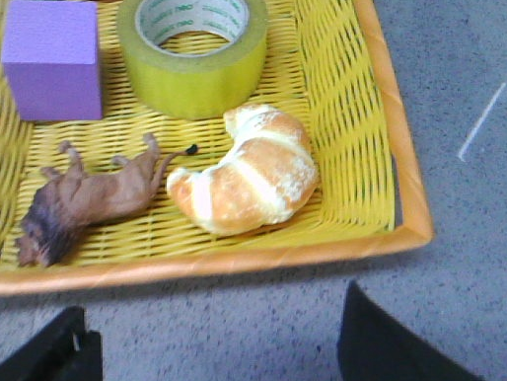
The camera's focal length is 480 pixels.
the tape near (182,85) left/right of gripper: left
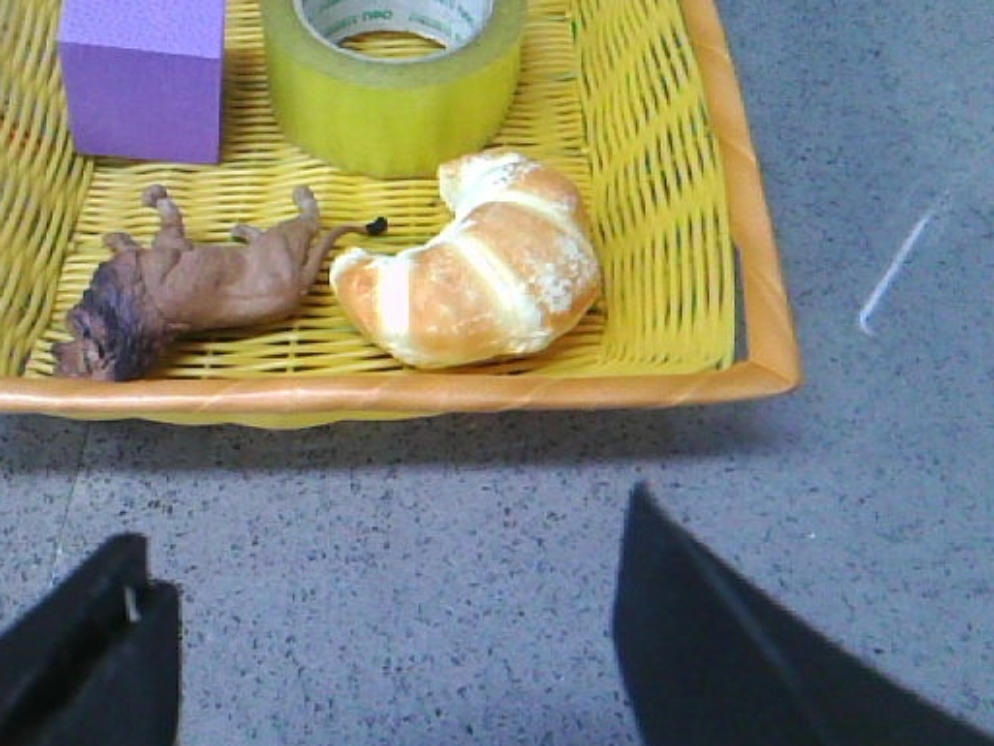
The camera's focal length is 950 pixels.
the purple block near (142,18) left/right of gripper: left
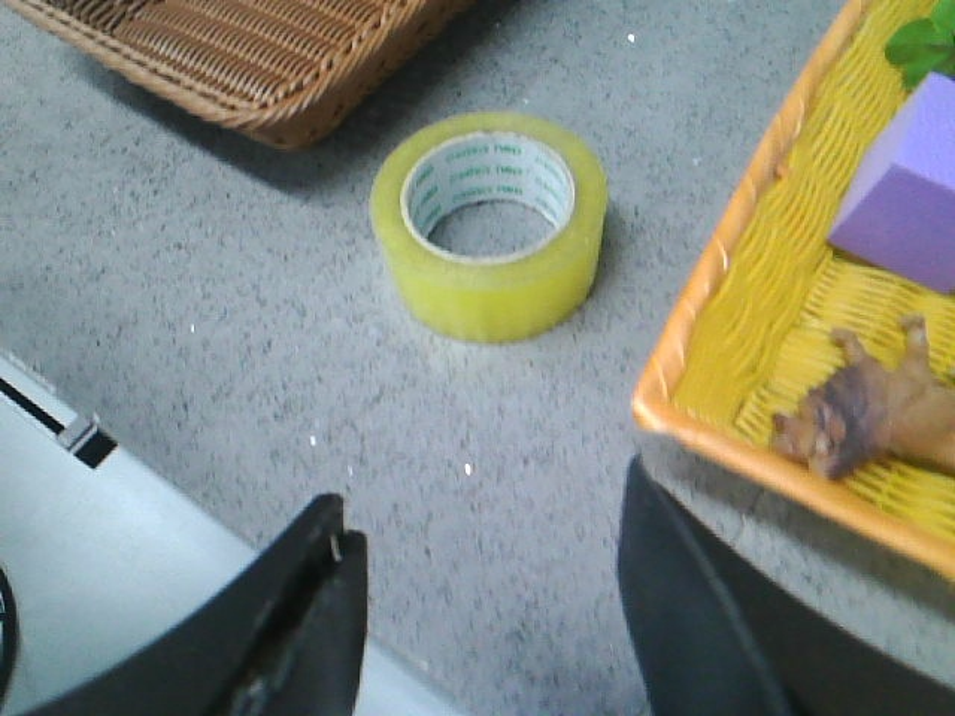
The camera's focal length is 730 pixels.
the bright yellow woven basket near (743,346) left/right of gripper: right
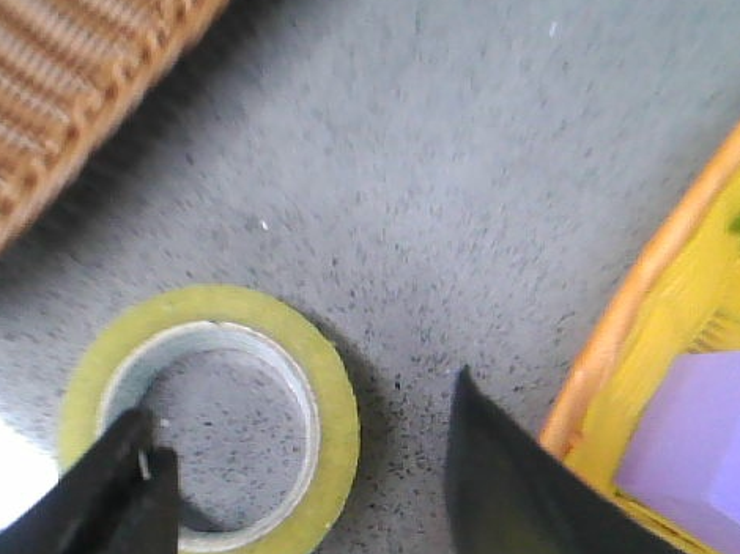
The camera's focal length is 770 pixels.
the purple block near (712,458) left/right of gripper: right
